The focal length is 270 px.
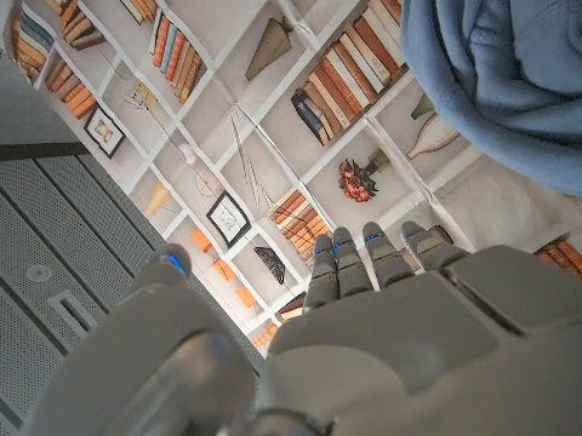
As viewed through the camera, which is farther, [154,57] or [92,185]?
[92,185]

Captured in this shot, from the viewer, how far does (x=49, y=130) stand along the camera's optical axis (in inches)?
59.64

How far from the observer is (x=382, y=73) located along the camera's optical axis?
52.8 centimetres

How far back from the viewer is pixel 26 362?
992 mm

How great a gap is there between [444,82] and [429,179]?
370 mm

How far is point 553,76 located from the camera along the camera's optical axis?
0.484 ft

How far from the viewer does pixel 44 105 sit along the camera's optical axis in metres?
1.389

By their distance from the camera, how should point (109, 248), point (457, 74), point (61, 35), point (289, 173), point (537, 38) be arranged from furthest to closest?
point (109, 248), point (61, 35), point (289, 173), point (457, 74), point (537, 38)

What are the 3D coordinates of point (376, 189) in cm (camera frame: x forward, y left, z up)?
(58.0, -18.8, 5.6)

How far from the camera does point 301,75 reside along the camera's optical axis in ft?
1.906

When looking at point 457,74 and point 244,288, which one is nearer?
point 457,74

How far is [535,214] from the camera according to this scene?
0.473 m

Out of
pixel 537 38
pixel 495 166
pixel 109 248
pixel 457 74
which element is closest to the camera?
pixel 537 38

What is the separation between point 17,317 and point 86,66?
90.6cm

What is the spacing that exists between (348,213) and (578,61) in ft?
1.592

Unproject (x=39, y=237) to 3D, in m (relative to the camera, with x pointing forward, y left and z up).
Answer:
(1.252, 1.107, -0.083)

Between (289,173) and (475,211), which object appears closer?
(475,211)

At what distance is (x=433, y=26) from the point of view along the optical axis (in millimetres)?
197

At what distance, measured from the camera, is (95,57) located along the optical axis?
735mm

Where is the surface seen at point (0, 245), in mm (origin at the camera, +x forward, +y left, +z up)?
(1148, 1164, -103)

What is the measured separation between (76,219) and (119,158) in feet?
2.806

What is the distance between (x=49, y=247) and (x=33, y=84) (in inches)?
28.36

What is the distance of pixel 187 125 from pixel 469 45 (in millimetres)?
654
